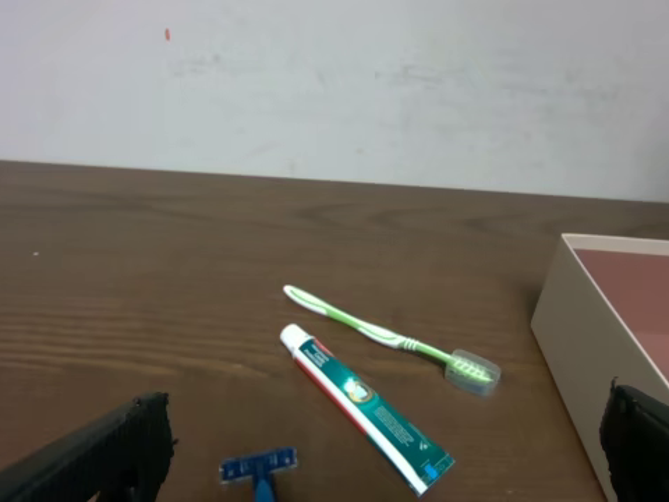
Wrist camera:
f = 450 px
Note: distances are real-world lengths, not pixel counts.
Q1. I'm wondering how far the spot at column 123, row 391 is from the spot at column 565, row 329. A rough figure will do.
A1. 30 cm

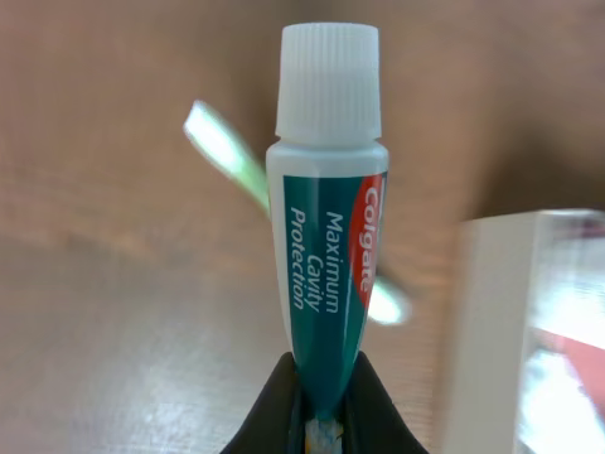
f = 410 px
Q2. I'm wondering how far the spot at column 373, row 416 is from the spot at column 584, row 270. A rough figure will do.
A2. 34 cm

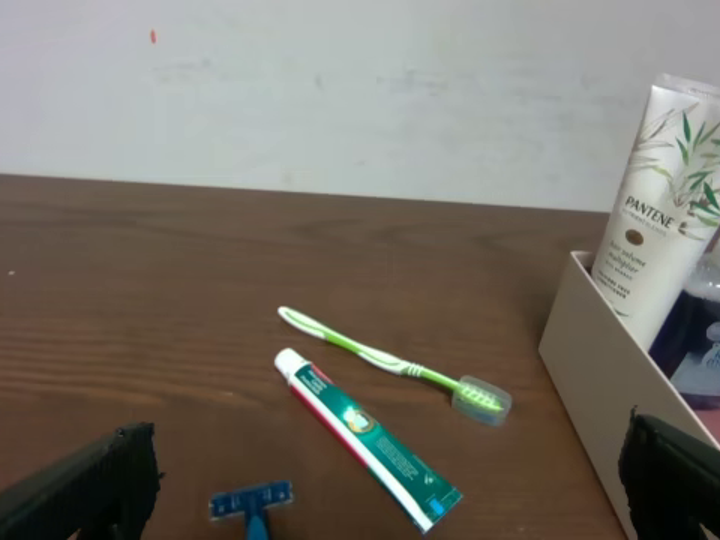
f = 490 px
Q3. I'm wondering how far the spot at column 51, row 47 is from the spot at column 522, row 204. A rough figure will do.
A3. 57 cm

